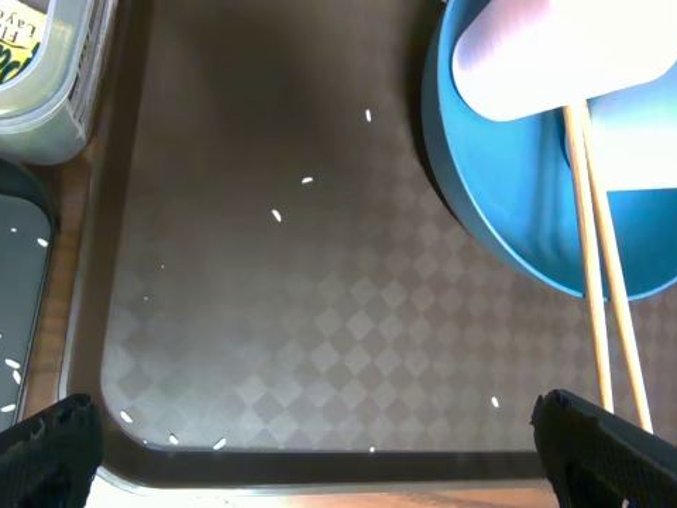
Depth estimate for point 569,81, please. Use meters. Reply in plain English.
Point 569,81 appears at a camera distance of 0.202 meters.
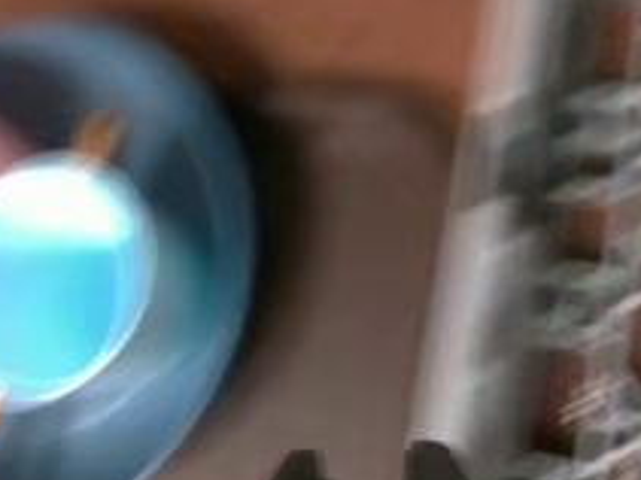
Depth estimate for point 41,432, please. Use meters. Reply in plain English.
Point 41,432 appears at a camera distance of 0.408 meters.
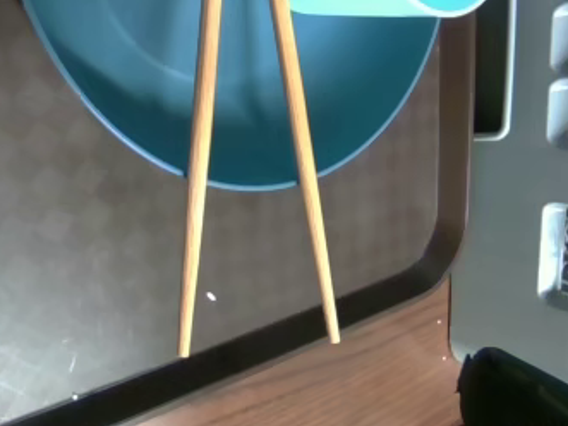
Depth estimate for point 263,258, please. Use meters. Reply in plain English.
Point 263,258 appears at a camera distance of 0.296 meters.
